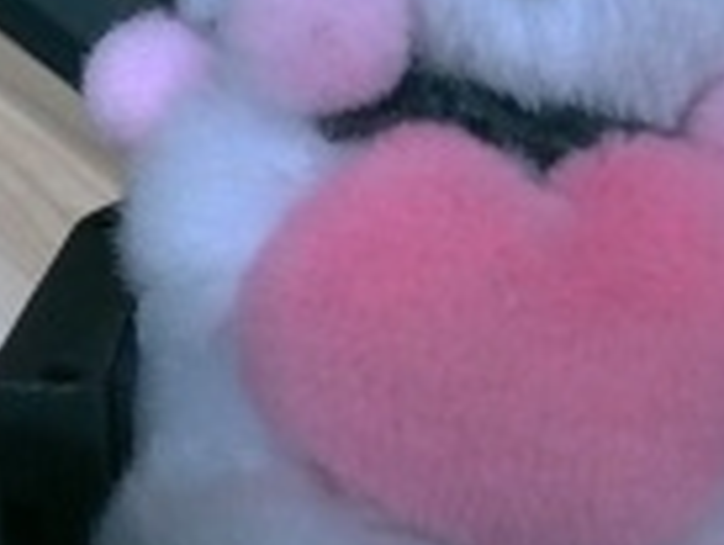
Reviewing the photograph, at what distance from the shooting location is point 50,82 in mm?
298

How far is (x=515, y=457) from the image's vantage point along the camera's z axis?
0.07 m

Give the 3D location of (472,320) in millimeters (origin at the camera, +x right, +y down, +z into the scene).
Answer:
(7, 3, 68)

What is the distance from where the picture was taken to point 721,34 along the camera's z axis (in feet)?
0.24

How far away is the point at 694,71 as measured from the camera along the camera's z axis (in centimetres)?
7.5

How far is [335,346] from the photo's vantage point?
6.9 cm

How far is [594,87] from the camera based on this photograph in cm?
7.6

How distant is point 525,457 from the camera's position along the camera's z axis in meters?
0.07

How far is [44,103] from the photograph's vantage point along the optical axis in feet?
0.98
